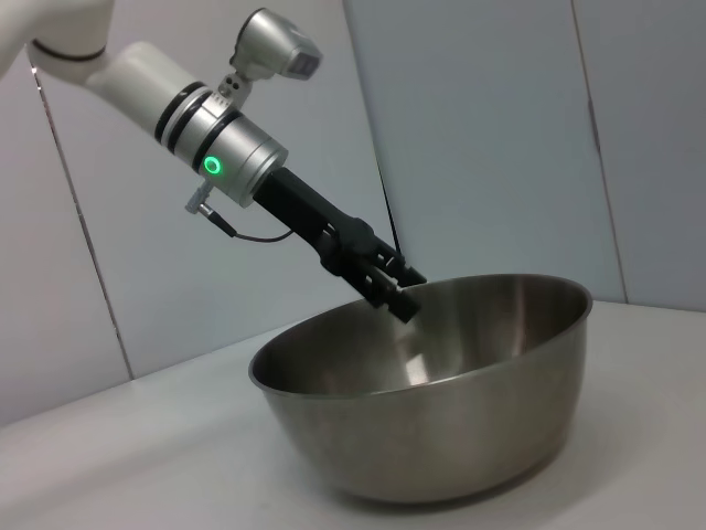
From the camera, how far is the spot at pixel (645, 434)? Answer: 41.3 centimeters
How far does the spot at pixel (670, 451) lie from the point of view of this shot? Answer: 38.9 centimeters
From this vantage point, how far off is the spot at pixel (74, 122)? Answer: 77.6 centimeters
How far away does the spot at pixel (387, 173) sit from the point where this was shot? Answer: 97.4 centimeters
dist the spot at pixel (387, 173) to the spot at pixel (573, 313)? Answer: 58.5 centimeters
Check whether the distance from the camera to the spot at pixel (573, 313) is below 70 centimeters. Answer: yes
